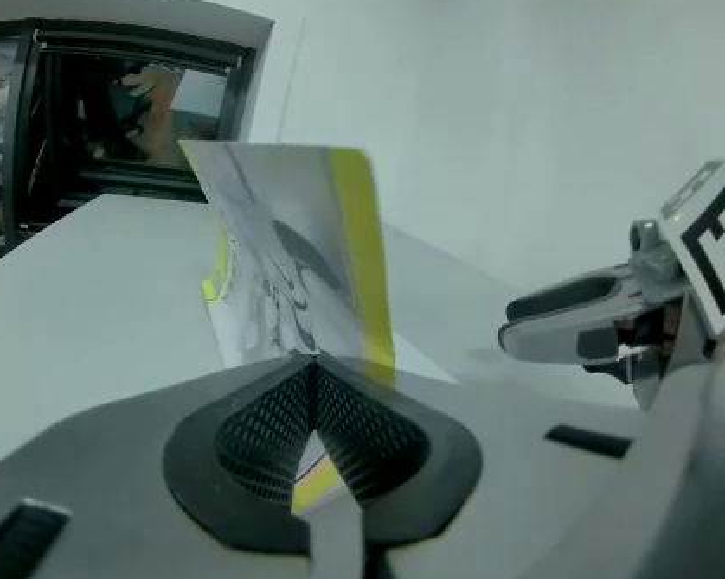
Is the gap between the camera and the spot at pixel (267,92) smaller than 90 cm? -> yes
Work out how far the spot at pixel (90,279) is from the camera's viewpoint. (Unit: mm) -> 209 mm, roughly.
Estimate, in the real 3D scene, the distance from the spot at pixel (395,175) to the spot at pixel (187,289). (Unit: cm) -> About 91.8 cm apart.
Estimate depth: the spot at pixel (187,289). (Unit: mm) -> Its depth is about 269 mm.
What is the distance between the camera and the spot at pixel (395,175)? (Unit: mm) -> 985 mm or so.
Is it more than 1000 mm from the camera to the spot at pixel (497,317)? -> no
